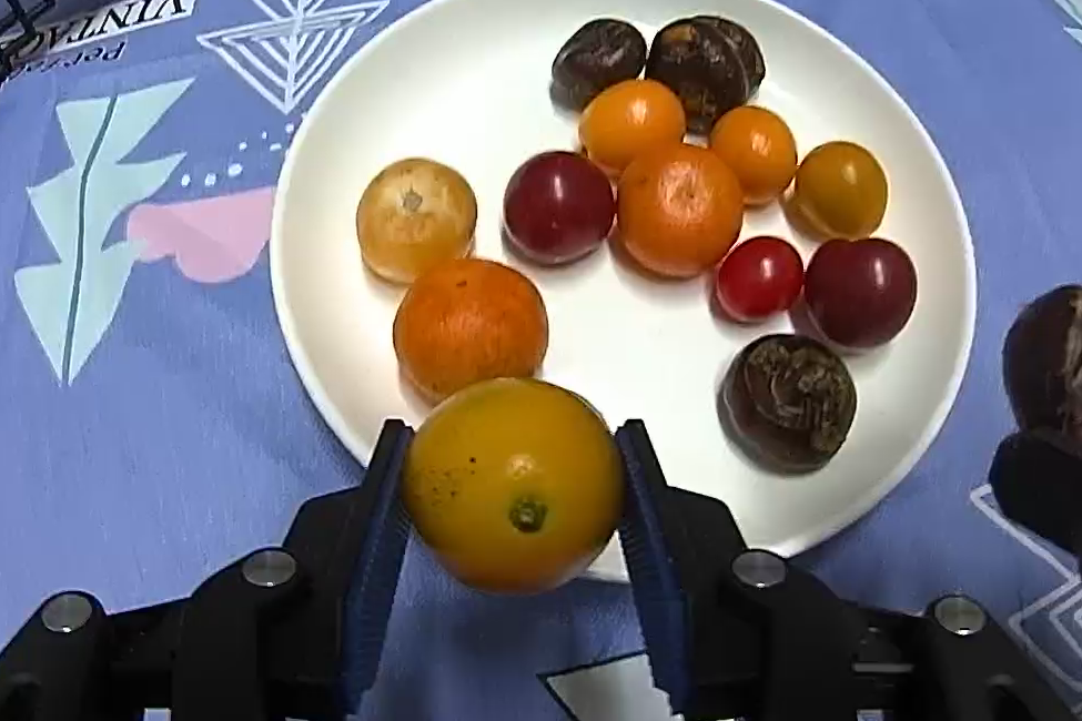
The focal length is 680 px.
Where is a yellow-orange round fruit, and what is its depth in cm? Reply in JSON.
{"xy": [511, 471], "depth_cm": 9.2}
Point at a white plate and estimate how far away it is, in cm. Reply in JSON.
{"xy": [455, 85], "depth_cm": 28.0}
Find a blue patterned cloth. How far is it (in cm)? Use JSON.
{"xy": [49, 396], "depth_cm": 23.1}
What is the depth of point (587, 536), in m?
0.09
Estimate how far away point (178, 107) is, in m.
0.30
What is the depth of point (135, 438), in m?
0.22
